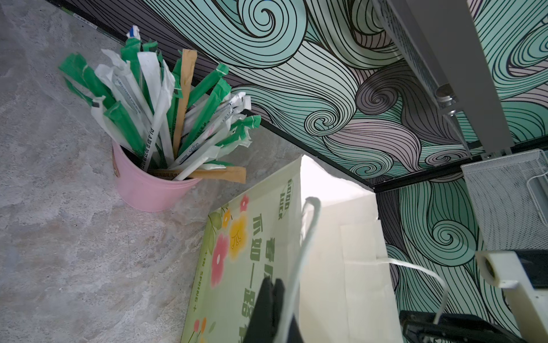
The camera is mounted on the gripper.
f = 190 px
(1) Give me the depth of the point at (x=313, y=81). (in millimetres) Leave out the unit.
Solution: 456
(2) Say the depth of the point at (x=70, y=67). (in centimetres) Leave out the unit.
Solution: 13.6
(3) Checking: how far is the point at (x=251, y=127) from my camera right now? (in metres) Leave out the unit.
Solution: 0.207
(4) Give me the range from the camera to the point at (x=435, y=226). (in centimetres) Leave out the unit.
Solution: 67.5
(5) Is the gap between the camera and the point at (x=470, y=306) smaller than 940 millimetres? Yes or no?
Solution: yes
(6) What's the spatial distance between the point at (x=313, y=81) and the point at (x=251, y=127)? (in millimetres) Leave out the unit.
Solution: 321
